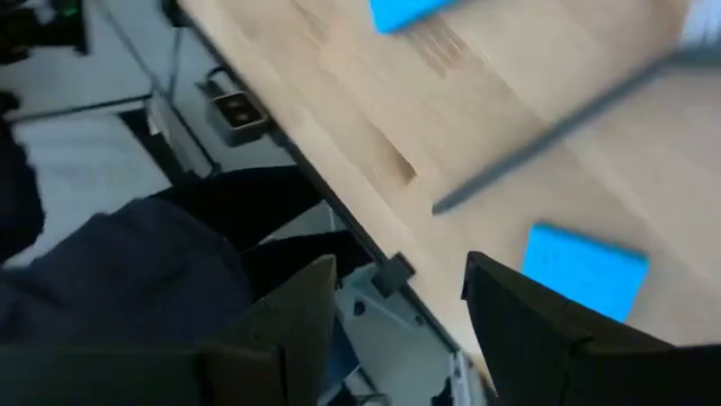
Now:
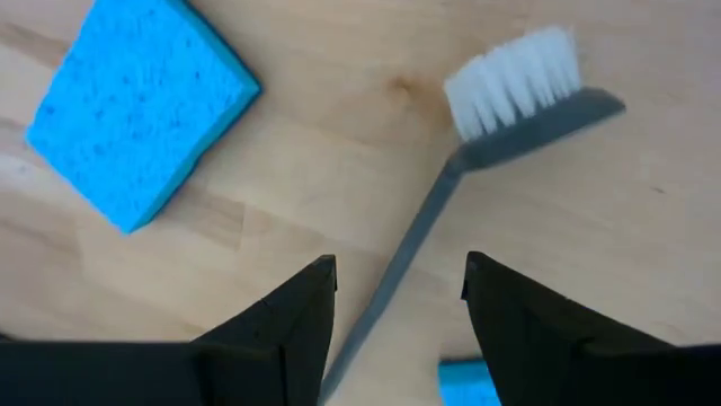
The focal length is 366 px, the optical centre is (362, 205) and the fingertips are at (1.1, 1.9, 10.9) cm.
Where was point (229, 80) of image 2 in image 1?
out of view
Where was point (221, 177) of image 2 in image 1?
[460, 20]
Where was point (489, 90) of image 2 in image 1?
out of view
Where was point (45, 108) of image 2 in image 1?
out of view
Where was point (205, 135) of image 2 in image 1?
out of view
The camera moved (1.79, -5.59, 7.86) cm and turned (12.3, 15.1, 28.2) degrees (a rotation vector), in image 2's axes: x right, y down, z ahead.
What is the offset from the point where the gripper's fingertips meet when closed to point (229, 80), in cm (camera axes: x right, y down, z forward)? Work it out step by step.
Same point in image 1: out of view, so can't triangulate
Estimated depth ≈ 13.4 cm
Right of the camera = (x − centre x) × depth ÷ focal length = (229 − 362) × 13.4 ÷ 366 = -4.9 cm
Down from the camera = (y − centre y) × depth ÷ focal length = (80 − 205) × 13.4 ÷ 366 = -4.6 cm
From the fingertips = (right, down, depth) − fingertips = (-4.9, -4.6, 13.4) − (1.1, 1.9, 10.9) = (-6.0, -6.5, 2.5) cm
Is that point where the fingertips would close? no
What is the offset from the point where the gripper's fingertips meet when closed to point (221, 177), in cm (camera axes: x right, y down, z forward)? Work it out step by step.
Same point in image 1: (460, 20)
Lens distortion: small
Corrected for the turn = (460, 20) rotated by (-12.3, -15.1, -28.2) degrees = (289, 109)
Disparity in x = 289 − 221 = 68 px
Pixels from centre = 289 − 362 = -73 px
Depth = (focal length × move right − pixels from centre × move ahead) ÷ disparity = (366 × 1.79 − (-73) × 7.86) ÷ 68 = (655.14 − (-573.78)) ÷ 68 = 1228.92 ÷ 68 = 18.1 cm
Right of the camera = (x − centre x) × depth ÷ focal length = (221 − 362) × 18.1 ÷ 366 = -7.0 cm
Down from the camera = (y − centre y) × depth ÷ focal length = (177 − 205) × 18.1 ÷ 366 = -1.4 cm
From the fingertips = (right, down, depth) − fingertips = (-7.0, -1.4, 18.1) − (1.1, 1.9, 10.9) = (-8.1, -3.3, 7.2) cm
Is that point where the fingertips would close? no
